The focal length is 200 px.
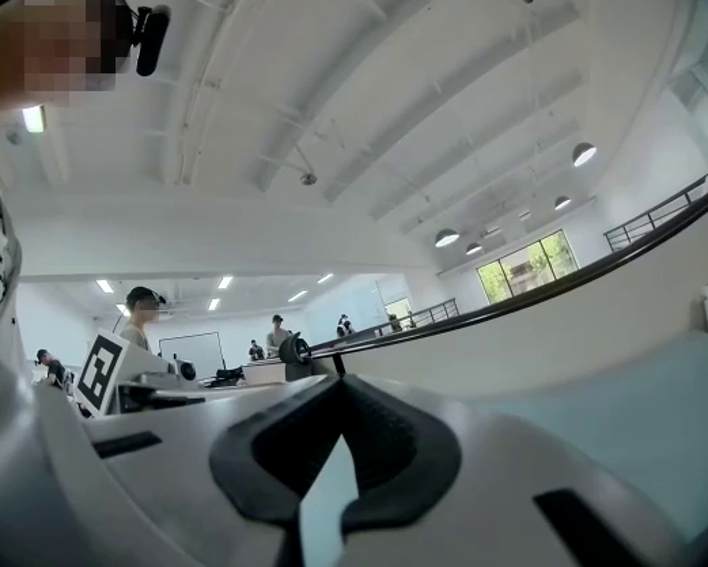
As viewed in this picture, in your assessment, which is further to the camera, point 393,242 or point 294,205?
point 393,242

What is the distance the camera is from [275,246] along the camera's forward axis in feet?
9.359

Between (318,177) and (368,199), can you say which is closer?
(318,177)

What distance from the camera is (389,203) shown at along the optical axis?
4.491 meters

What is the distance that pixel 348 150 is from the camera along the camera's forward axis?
2.873m

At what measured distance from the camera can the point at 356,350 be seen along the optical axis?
91.1cm

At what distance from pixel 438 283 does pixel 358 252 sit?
3.365 metres

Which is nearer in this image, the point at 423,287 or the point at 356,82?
the point at 356,82

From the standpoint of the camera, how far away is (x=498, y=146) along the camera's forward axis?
3244 millimetres

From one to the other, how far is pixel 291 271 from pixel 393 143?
8.564 ft

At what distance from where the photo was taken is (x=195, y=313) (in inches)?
195.85

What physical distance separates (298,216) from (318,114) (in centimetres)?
168.9

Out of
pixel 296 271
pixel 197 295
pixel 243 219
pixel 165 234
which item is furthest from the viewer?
pixel 197 295

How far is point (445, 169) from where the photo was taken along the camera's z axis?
366.0 cm

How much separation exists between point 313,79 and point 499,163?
4.504m

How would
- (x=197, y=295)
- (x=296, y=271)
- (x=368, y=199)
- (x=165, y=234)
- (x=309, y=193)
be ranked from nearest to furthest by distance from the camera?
(x=165, y=234)
(x=296, y=271)
(x=309, y=193)
(x=368, y=199)
(x=197, y=295)

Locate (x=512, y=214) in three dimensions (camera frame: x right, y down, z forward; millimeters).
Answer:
(4644, -1936, 4909)

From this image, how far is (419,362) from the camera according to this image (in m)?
0.699

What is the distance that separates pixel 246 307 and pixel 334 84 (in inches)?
227.64

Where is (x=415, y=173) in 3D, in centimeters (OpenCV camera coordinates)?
(131.9, -232.1, 390.0)

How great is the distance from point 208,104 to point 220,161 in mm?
996

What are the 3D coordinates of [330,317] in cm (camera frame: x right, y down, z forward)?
(-66.8, 99.6, 589.4)

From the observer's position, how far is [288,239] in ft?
10.015
